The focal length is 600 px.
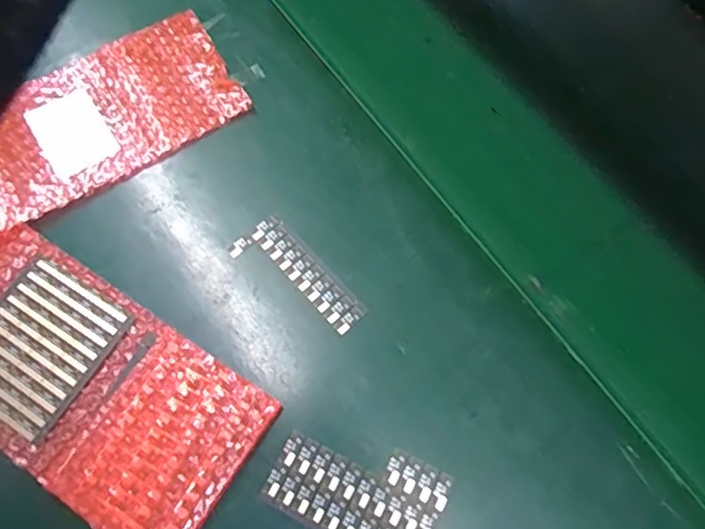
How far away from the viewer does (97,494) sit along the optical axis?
35.3 centimetres

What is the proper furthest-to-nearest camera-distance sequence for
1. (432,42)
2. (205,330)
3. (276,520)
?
(432,42) > (205,330) > (276,520)

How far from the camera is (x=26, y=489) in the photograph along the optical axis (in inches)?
14.18

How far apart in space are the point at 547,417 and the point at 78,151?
0.375 meters

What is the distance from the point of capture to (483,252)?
16.46 inches

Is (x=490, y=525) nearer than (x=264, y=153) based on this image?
Yes

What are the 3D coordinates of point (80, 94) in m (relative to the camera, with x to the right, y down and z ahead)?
(-0.213, -0.133, 0.459)

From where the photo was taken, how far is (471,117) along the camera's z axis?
19.27 inches

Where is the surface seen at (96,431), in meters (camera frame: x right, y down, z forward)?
(-0.159, 0.103, 0.364)

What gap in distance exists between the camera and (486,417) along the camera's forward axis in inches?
14.94

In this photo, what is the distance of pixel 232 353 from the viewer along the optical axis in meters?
0.392

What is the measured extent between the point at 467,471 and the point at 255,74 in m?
0.327

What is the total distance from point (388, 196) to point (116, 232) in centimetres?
19.6

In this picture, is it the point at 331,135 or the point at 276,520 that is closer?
the point at 276,520

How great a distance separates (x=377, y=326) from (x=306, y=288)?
0.177 ft

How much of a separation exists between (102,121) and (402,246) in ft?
0.811

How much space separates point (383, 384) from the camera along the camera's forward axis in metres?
0.385

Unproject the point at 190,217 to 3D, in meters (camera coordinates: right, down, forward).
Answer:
(-0.117, -0.034, 0.427)

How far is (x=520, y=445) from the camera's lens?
0.374 metres

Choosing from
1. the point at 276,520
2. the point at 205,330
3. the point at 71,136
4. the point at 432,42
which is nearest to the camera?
the point at 276,520

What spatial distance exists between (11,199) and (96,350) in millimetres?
131

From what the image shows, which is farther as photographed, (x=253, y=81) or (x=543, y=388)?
(x=253, y=81)

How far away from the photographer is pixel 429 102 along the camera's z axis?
495mm
